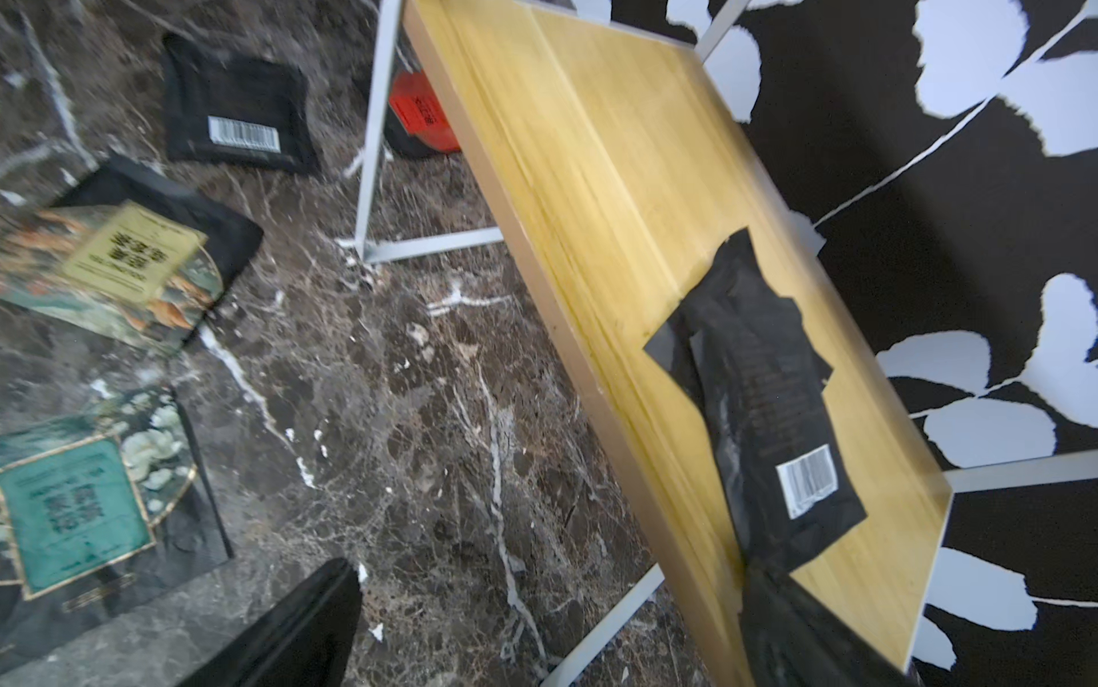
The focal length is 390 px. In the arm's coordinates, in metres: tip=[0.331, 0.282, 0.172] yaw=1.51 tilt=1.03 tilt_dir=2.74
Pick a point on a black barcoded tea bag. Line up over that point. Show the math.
Black barcoded tea bag: at (234, 98)
Going straight down, the gripper lands at: (410, 568)
Offset right in the image ≈ -0.162 m
Offset up in the image ≈ 0.257 m
Image right, in the arm's axes = (cos(yaw), sin(yaw)) = (cos(1.51), sin(1.51)) = (0.061, 0.998)
Image up, in the arm's axes = (-sin(yaw), cos(yaw)) = (-0.998, 0.061)
Move = offset right × image right + offset up × image up = -0.162 × (0.061, 0.998) + 0.257 × (-0.998, 0.061) = (-0.266, -0.146) m
Goal = tip + move = (0.331, 0.282) + (-0.266, -0.146) = (0.065, 0.136) m
Length of the move = √((-0.266)² + (-0.146)²) = 0.303 m
Lined up already (within 0.02 m)? 0.303 ≥ 0.02, so no
